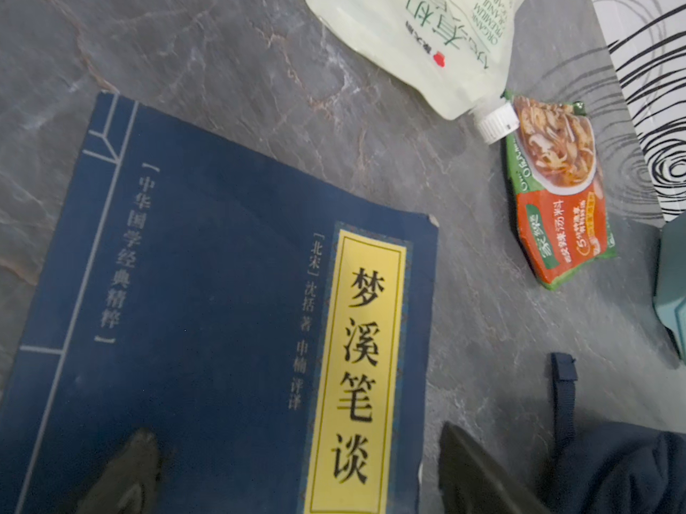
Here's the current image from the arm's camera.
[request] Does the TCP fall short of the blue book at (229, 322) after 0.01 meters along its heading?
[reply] yes
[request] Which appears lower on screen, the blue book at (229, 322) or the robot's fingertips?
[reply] the robot's fingertips
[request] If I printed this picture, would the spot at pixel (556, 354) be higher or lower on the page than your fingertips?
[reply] higher
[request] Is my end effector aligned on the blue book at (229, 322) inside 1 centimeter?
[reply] no
